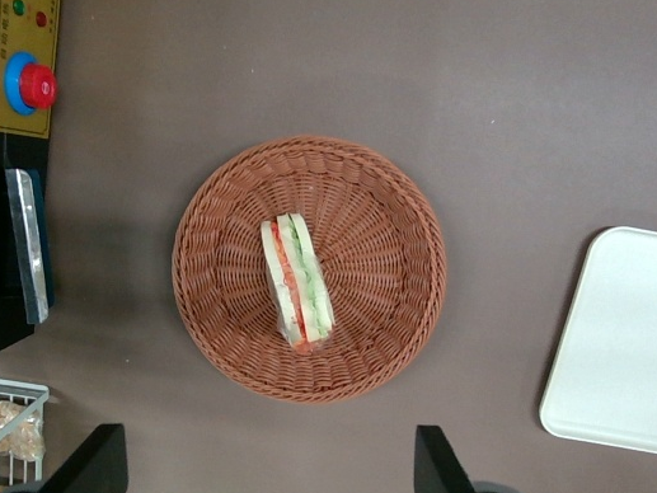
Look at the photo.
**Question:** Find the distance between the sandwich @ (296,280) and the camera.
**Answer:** 19.3 in

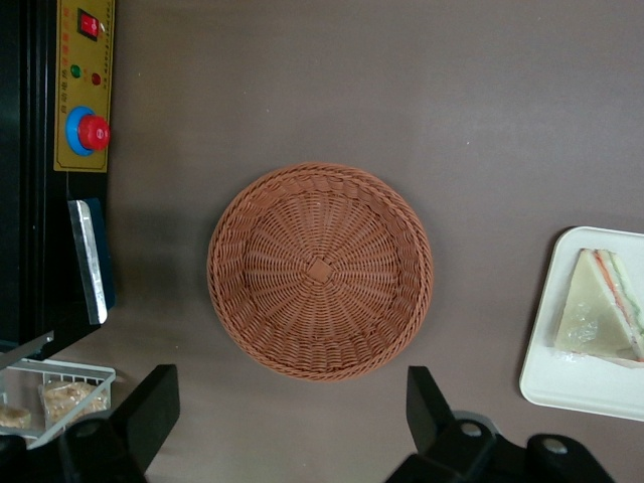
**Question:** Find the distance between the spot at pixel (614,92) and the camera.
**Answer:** 19.0 in

